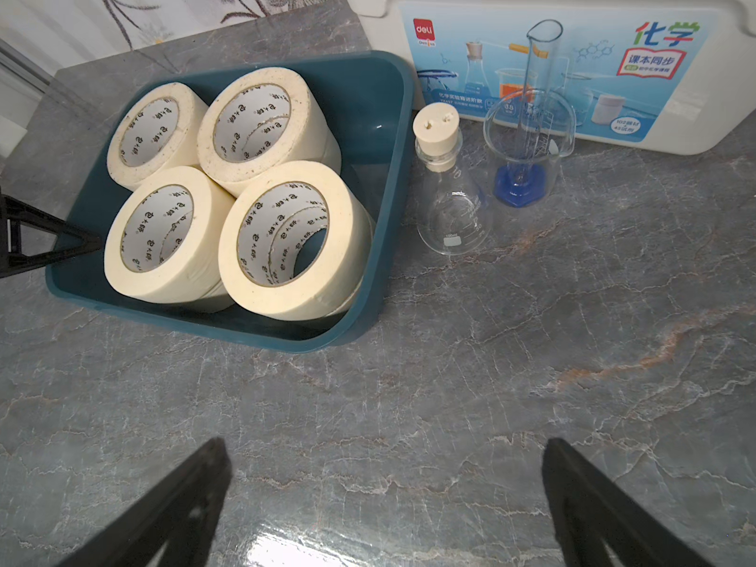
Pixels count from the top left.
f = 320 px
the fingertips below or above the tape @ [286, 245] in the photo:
below
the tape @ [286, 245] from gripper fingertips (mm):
227
